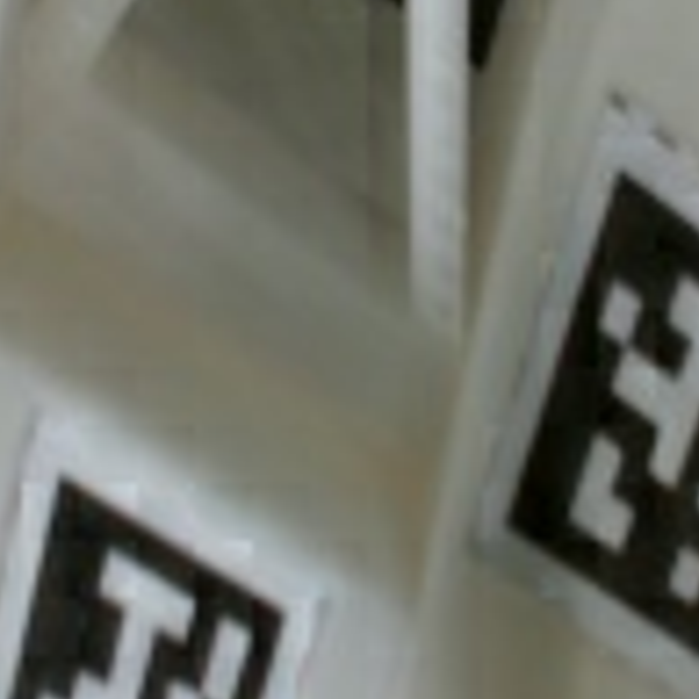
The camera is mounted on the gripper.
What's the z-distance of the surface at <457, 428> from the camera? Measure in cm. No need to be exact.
The depth is 10 cm.
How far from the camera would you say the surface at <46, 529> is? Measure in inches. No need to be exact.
Approximately 4 in.
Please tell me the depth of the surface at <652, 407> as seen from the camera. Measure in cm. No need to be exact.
Looks like 9 cm.
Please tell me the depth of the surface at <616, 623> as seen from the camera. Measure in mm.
Approximately 100 mm.
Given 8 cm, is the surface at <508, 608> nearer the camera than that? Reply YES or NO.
NO.
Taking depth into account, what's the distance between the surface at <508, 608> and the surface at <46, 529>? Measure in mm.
Close to 40 mm.
